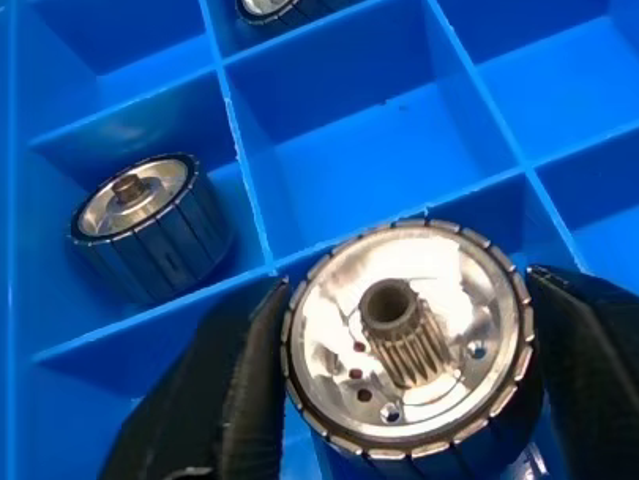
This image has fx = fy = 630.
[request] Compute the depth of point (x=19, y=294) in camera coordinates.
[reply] Looks like 12.3 centimeters.
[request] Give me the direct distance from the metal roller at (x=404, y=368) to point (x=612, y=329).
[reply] Straight line: 3.0 centimeters.
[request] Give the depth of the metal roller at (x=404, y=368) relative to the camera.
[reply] Somewhere near 9.2 centimeters.
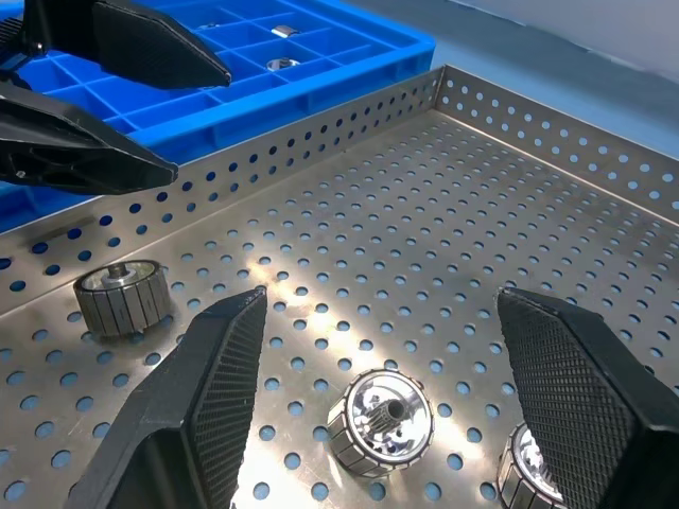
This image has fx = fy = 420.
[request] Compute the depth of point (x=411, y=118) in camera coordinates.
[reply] Looks like 39.5 centimeters.
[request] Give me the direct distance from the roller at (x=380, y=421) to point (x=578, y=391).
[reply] Straight line: 10.2 centimeters.
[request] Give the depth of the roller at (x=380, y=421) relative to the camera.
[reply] Somewhere near 16.1 centimeters.
